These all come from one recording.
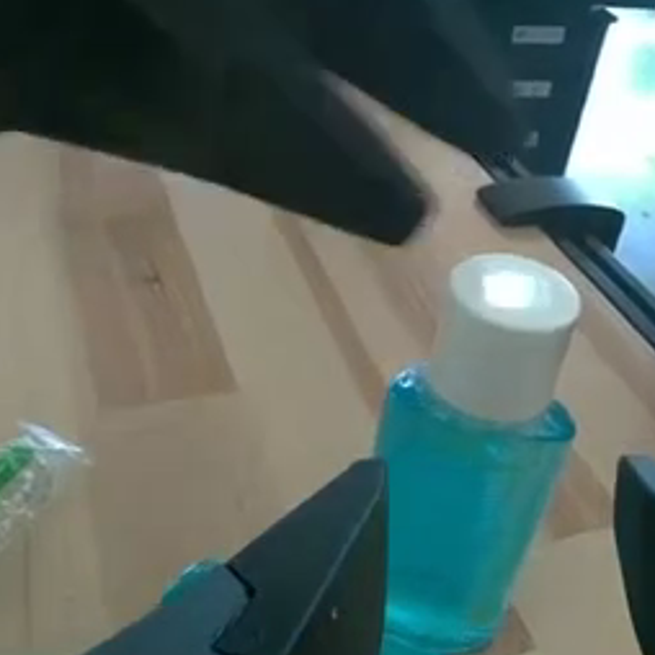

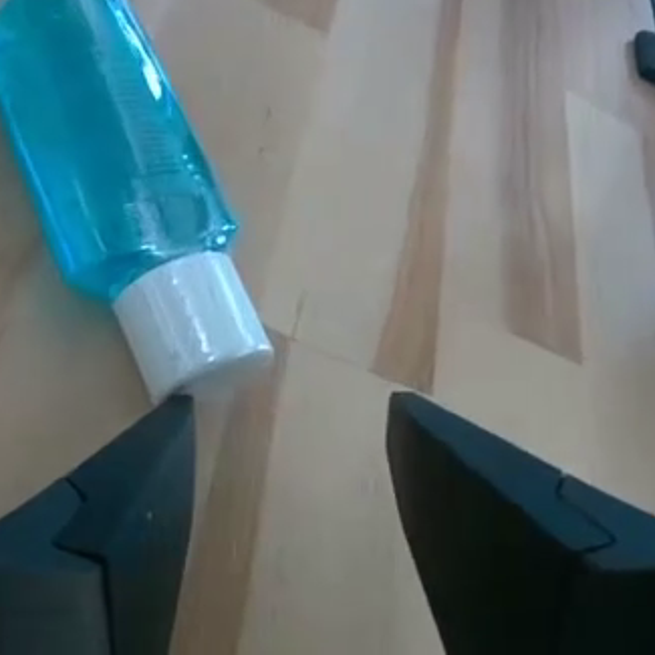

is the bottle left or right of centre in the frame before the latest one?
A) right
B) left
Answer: A) right
